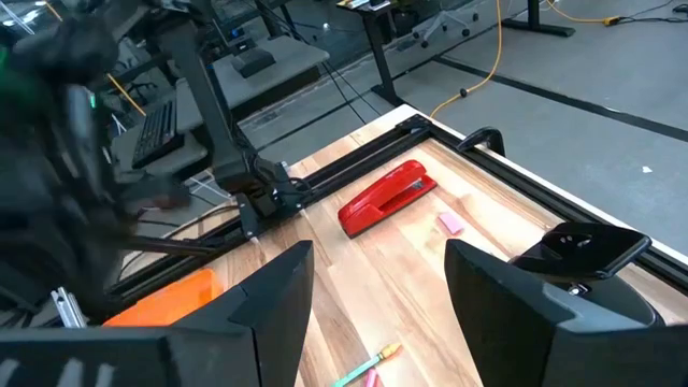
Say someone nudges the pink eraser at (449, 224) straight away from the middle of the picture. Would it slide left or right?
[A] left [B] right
[B]
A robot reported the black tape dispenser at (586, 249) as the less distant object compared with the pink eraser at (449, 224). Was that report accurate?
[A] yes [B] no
[A]
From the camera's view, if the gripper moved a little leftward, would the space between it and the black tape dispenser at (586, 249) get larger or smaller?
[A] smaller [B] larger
[B]
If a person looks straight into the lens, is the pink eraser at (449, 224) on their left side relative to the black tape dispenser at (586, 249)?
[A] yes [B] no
[B]
